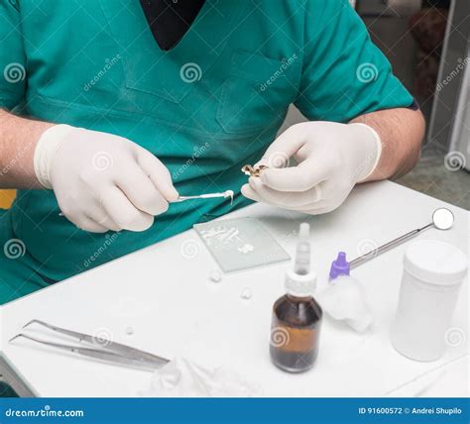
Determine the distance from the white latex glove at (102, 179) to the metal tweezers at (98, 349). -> They're about 0.194 metres apart.
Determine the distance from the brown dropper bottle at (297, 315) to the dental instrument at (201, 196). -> They're about 0.263 metres apart.
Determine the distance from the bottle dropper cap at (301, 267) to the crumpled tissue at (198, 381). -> They're about 0.128 metres apart.
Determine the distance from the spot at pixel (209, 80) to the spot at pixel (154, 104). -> They're about 0.075 metres apart.
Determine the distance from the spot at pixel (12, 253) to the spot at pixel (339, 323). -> They're about 0.482 metres apart.
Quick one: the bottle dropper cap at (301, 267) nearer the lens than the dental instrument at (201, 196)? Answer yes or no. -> Yes.
